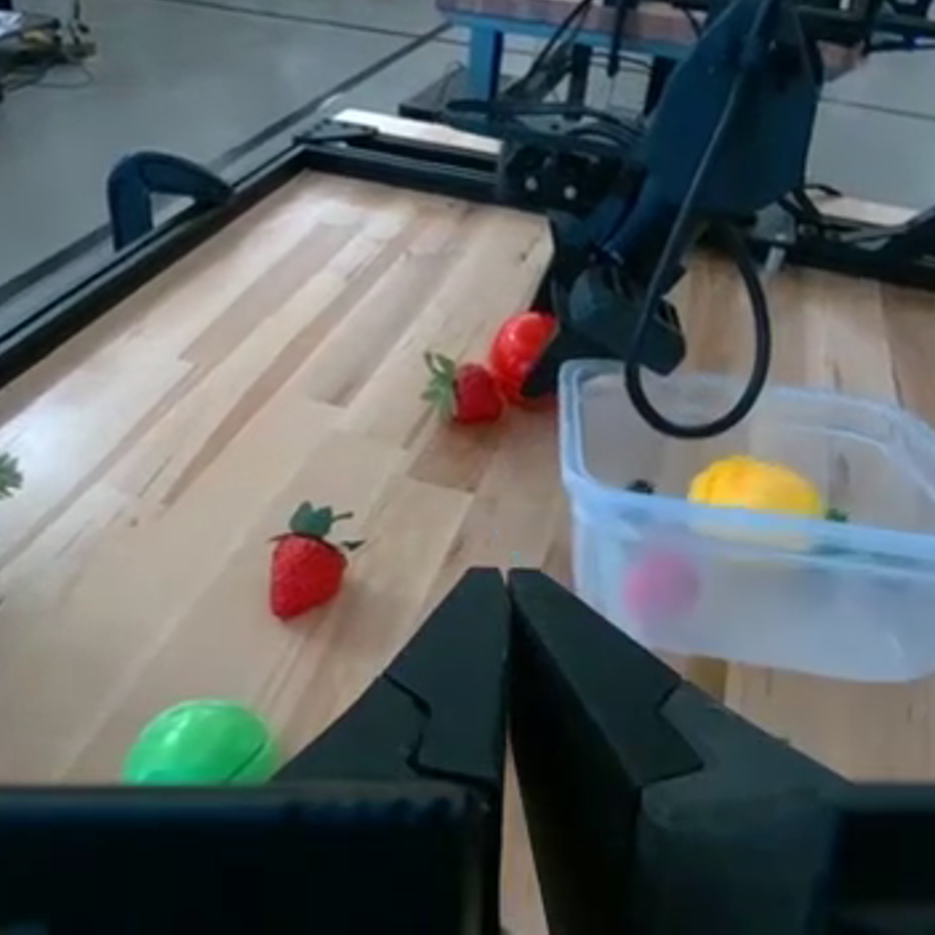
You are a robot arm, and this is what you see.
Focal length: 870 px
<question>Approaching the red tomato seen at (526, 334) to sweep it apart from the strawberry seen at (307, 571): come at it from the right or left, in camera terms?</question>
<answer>Left</answer>
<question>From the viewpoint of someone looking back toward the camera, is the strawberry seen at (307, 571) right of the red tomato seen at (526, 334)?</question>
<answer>Yes</answer>
